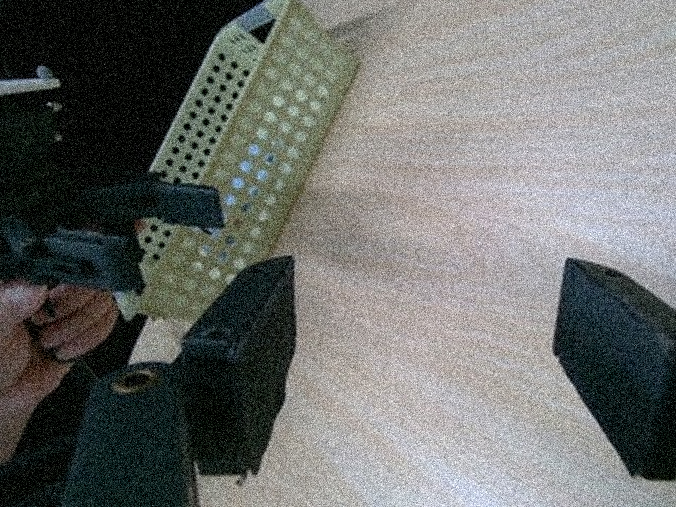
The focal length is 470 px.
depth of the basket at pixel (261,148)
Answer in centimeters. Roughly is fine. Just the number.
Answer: 39
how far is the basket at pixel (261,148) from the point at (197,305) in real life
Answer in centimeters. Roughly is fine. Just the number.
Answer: 14
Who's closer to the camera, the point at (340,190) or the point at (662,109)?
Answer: point at (662,109)
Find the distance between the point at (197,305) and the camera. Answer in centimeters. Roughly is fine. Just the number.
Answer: 39
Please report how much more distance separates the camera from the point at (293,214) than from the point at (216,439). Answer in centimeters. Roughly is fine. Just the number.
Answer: 34
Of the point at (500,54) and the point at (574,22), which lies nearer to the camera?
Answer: point at (574,22)
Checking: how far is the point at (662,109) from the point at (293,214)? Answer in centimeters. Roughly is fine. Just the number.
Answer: 29
